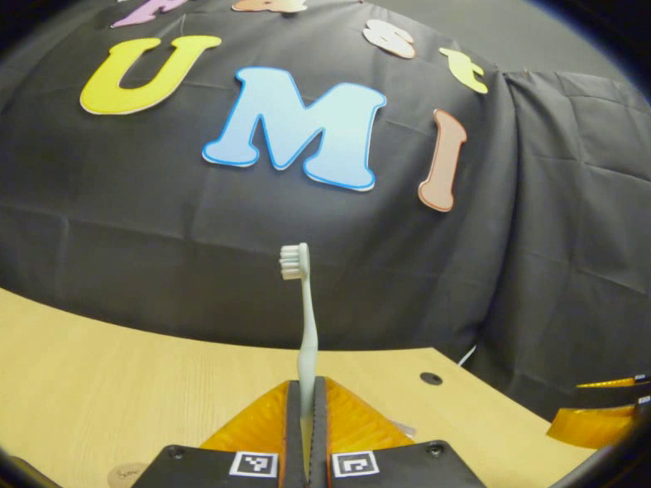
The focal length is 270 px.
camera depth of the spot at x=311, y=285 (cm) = 63.5
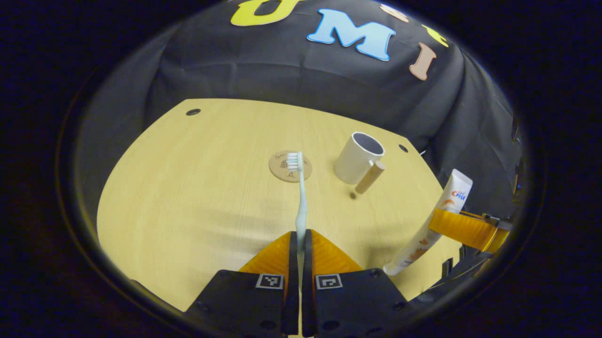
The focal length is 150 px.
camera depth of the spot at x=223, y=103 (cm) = 47.0
